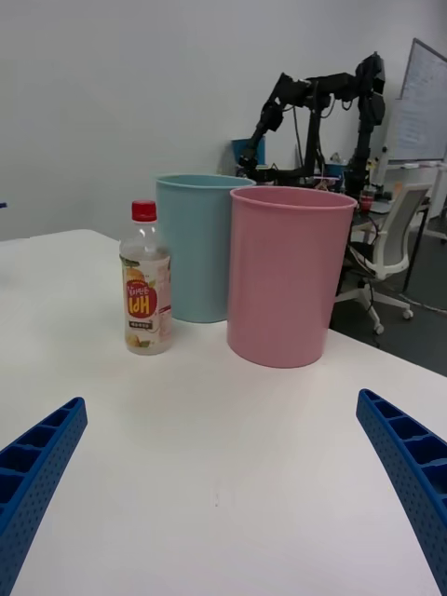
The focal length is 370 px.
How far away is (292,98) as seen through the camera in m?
1.00

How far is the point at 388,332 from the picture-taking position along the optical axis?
2.35m

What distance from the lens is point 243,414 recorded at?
0.42m

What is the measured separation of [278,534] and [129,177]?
5.670 ft

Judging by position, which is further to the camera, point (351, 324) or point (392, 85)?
point (392, 85)

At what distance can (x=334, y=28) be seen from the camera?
2.48m

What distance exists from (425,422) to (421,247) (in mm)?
4488

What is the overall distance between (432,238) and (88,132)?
14.975 feet

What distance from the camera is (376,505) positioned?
32.3 cm

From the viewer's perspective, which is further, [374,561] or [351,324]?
[351,324]

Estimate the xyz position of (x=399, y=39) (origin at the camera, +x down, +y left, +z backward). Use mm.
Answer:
(-2292, -1580, -3164)

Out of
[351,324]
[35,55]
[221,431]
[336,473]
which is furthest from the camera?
[351,324]

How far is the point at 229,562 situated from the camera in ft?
0.90

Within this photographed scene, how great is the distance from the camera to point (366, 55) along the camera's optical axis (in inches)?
112.30

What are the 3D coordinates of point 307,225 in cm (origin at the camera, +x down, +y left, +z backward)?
(-8.6, -10.0, -41.7)

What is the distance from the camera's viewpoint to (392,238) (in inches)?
88.57

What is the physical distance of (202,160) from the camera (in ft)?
6.68

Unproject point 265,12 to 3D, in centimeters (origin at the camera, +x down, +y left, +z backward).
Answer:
(-160.5, -25.7, -200.6)

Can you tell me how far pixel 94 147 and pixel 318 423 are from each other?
1.57 metres

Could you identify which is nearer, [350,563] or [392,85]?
[350,563]

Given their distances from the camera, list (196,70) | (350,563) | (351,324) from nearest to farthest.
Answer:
(350,563) < (196,70) < (351,324)

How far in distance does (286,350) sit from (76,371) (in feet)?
0.91

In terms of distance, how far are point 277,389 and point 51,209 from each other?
1435 mm
